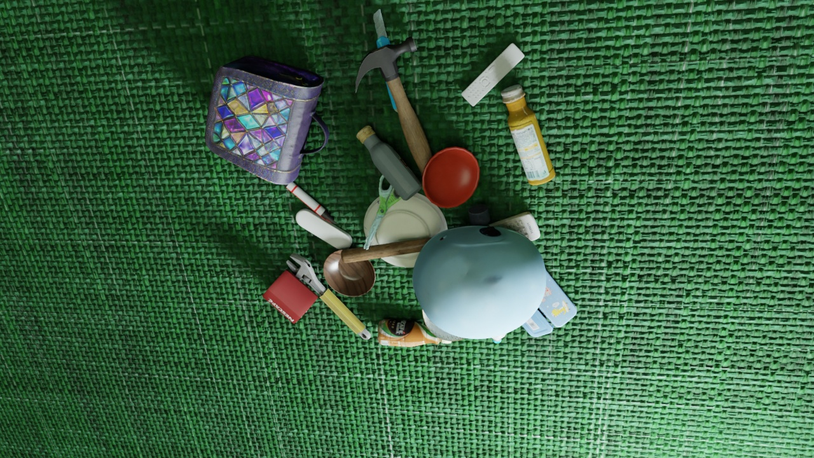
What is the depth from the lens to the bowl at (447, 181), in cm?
114.1
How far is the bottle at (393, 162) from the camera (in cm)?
114.8
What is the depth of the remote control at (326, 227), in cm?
128.0
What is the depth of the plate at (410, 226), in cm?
123.4
